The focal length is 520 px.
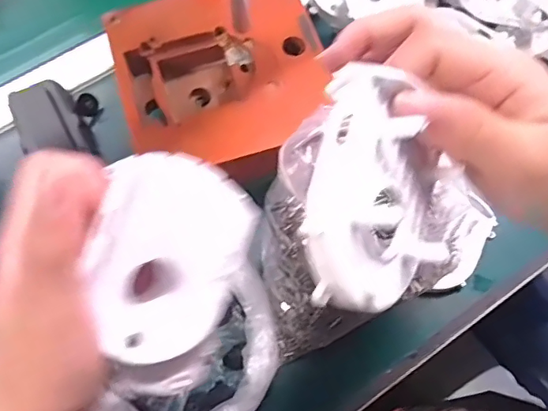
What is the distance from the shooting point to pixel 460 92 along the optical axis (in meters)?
0.193

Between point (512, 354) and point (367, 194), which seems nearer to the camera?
point (367, 194)

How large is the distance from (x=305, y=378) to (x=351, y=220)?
9.08 inches

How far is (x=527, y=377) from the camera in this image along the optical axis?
2.047ft

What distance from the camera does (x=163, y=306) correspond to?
0.759 feet

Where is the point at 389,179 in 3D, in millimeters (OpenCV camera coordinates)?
(43, -10, 191)

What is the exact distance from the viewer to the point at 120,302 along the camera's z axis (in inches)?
8.72

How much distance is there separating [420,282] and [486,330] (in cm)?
42.6

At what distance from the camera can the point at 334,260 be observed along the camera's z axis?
0.171 metres

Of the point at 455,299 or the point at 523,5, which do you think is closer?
the point at 455,299

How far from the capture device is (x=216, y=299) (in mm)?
240

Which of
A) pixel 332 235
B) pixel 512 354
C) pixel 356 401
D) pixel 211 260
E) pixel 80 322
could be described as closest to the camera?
pixel 332 235

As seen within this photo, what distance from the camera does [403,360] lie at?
14.67 inches

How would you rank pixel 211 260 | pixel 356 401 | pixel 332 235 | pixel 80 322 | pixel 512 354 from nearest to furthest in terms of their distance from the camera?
pixel 332 235 → pixel 80 322 → pixel 211 260 → pixel 356 401 → pixel 512 354

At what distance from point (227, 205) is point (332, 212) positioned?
0.081 m

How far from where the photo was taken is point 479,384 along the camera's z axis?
22.00 inches

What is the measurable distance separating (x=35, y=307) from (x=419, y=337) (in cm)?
28.6

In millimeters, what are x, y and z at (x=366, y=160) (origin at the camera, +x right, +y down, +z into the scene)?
(32, -16, 180)

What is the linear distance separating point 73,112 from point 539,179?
0.360 metres

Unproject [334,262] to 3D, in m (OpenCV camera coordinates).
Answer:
(0.020, 0.019, 0.171)

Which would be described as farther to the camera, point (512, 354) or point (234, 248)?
point (512, 354)

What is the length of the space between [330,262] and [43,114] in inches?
13.16

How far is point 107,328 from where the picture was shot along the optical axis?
0.714 ft
